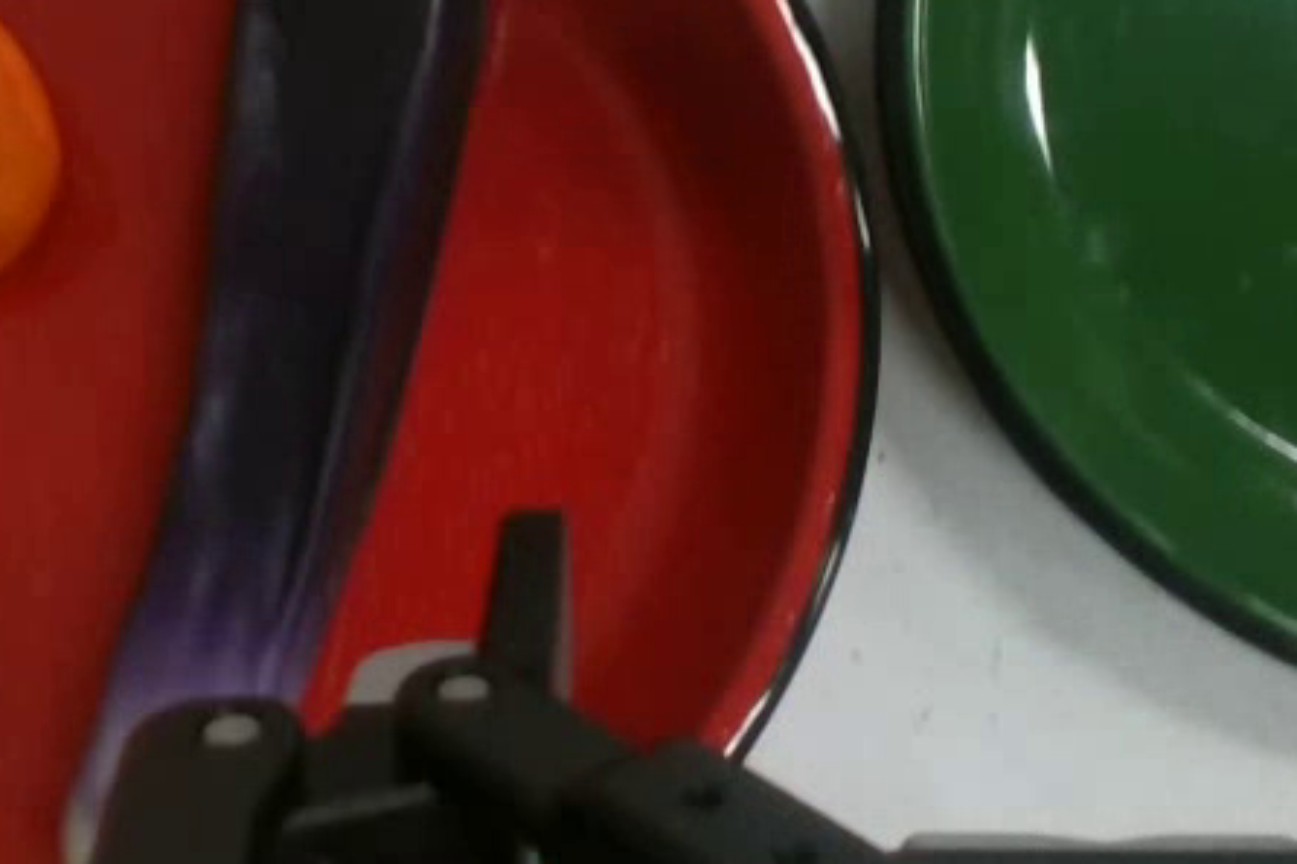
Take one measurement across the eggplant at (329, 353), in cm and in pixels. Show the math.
Actual size ≈ 3.3 cm
Opposite edges: (203, 327), (406, 369)
Apparent size = √((406 − 203)² + (369 − 327)²) = 207 px
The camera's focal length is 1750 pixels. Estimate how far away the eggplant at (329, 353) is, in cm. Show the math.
Distance = focal length × actual size / apparent size = 1750 × 3.3 / 207 = 27.9 cm
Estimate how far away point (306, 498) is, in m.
0.286
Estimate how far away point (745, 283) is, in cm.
30.7
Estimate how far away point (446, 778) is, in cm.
12.5
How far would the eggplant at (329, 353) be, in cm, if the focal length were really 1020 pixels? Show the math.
Distance = focal length × actual size / apparent size = 1020 × 3.3 / 207 = 16.3 cm
